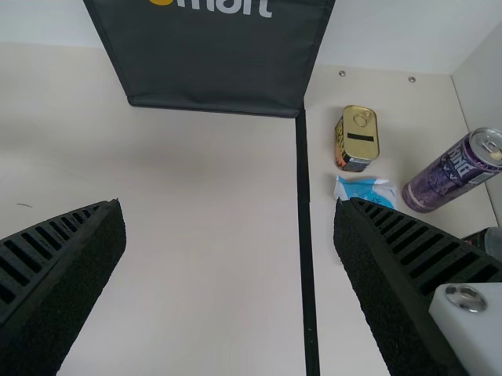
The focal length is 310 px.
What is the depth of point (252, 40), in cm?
40.3
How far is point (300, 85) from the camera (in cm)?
47.5
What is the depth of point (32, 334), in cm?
6.3
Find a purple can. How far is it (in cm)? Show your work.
Location: (473, 160)
Edge pixels: (444, 153), (468, 190)
Apparent size = sqrt((468 - 444)^2 + (190 - 153)^2) = 44 px
Physical size: about 5.5 cm
Depth = focal length * physical size / apparent size = 310 * 5.5 / 44 = 38.8 cm
